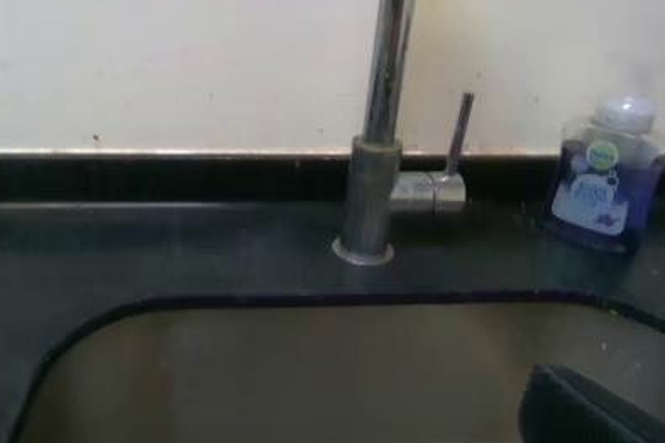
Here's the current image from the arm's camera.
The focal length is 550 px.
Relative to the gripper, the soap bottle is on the right.
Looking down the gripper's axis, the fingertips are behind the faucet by 0.236m.
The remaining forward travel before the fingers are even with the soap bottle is 0.281m.
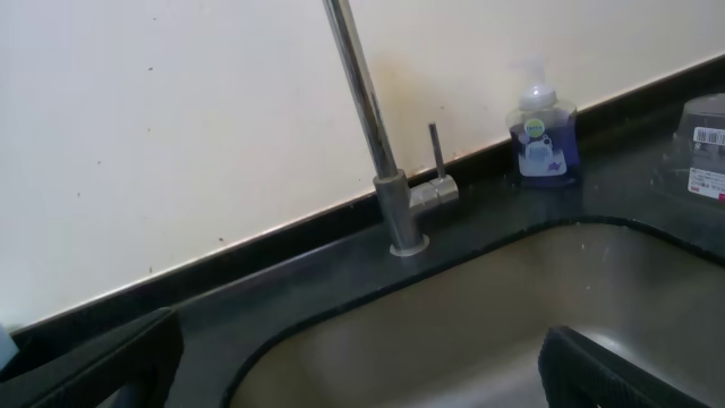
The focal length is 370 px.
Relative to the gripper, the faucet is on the right.
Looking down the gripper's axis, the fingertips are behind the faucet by 0.241m.
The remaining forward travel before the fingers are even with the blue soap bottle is 0.315m.
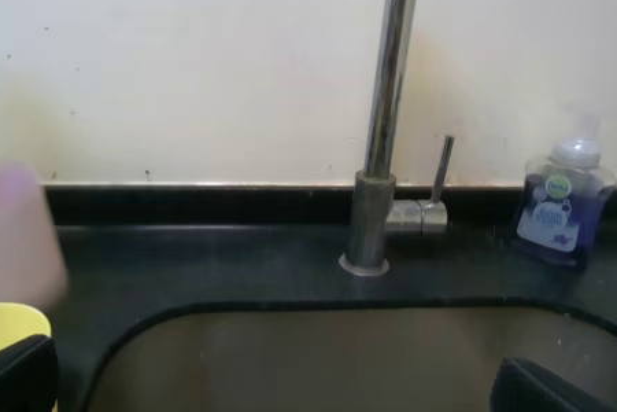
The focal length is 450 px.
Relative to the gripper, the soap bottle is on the right.
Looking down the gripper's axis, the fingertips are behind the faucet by 0.236m.
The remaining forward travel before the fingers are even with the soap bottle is 0.280m.
